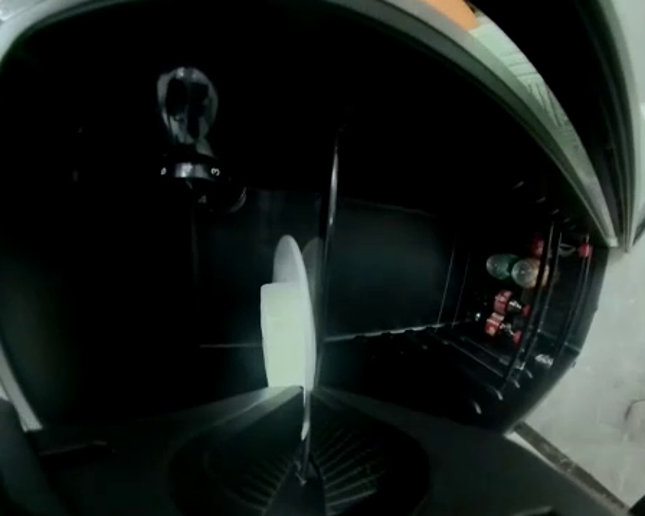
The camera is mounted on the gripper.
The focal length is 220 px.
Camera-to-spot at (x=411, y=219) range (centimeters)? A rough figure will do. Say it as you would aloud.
Forty-three centimetres.
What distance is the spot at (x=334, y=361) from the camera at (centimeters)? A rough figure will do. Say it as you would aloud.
Thirty-six centimetres.
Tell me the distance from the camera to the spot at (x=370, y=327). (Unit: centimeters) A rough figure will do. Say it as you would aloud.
Forty-four centimetres.
